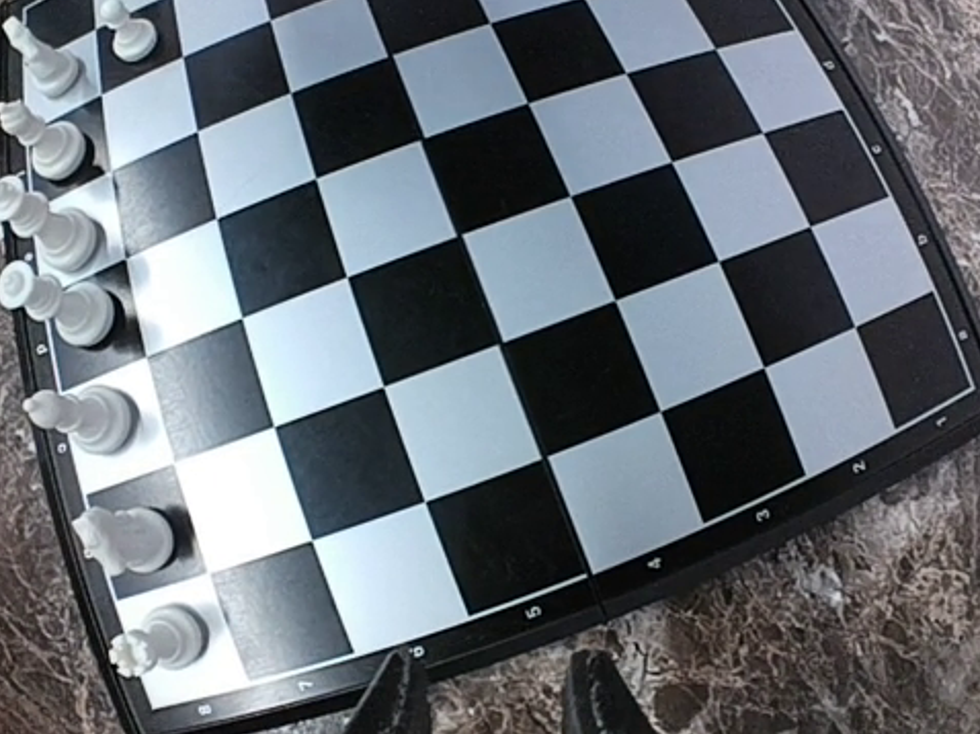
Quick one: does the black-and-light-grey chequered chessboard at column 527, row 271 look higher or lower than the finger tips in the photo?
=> Higher
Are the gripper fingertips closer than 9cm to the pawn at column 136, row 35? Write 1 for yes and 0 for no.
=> 0
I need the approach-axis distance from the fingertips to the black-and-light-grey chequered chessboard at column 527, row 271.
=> Around 4.4in
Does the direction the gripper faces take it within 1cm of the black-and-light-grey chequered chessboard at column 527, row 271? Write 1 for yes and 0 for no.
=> 0
